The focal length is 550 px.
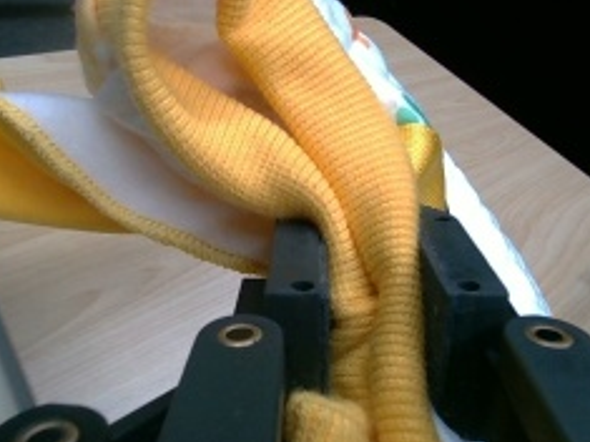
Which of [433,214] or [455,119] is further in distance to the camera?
[455,119]

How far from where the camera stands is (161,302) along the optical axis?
30.8cm

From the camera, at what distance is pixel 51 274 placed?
0.302 metres

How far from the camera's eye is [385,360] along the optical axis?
0.272ft

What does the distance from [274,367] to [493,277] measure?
0.036 metres

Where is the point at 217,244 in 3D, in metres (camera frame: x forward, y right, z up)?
(0.112, -0.016, -0.005)

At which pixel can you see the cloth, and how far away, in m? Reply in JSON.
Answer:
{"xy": [279, 131], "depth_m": 0.098}

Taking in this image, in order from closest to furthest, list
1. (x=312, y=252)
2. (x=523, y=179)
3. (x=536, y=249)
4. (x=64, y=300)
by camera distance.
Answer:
1. (x=312, y=252)
2. (x=64, y=300)
3. (x=536, y=249)
4. (x=523, y=179)

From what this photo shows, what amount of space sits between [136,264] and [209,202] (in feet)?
0.745

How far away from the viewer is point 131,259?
0.323 meters

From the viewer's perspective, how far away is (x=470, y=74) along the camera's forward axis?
3.845 ft

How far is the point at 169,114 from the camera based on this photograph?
0.092 metres

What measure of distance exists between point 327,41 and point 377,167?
2.5 centimetres

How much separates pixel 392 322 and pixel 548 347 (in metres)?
0.025

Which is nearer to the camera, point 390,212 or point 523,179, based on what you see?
point 390,212

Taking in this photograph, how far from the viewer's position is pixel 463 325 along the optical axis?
0.075 m

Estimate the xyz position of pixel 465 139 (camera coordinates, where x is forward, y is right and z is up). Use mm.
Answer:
(516, 163, 78)

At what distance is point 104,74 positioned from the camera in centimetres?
9.9
